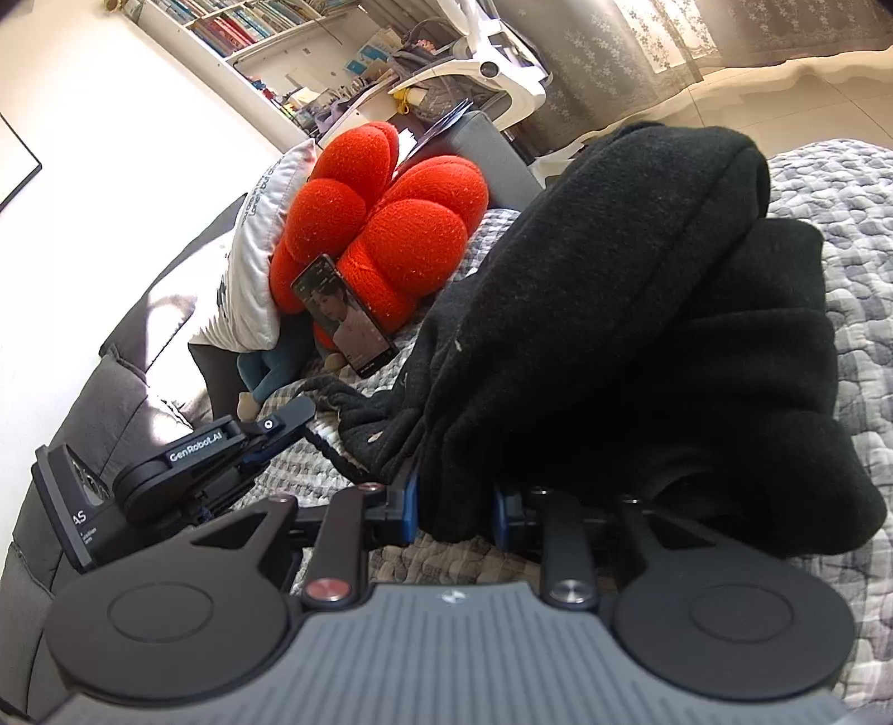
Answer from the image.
Figure out the length of the phone at 321,285.
(A) 32.6cm (B) 8.3cm (C) 4.2cm (D) 16.5cm
=> D
Give me the depth of the phone at 321,285.
(A) 79.8cm (B) 51.2cm
=> B
How far into the scene is the white pillow, counting from the camera?
(A) 62.8cm (B) 126.1cm
=> A
